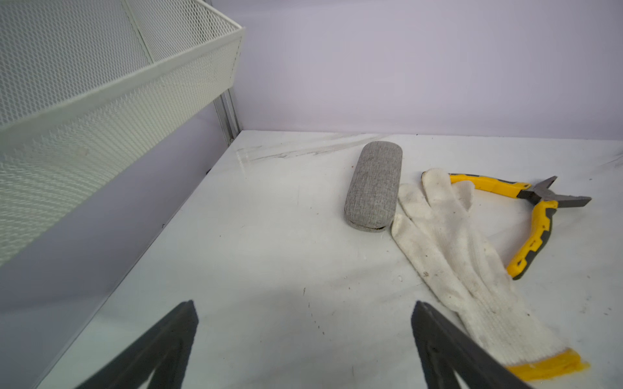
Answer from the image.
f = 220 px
In the camera's view, which way, left or right, should the yellow-handled pliers near 546,200 be pushed to move it toward the gripper?
A. left B. right
A
From the camera's view, does the white glove near 453,257 add to the count of things on the gripper's right side?
A. no B. yes
B
A card covers exactly one half of the image, left or right. Which half must it be if the white glove near 453,257 is hidden?
A. right B. left
A
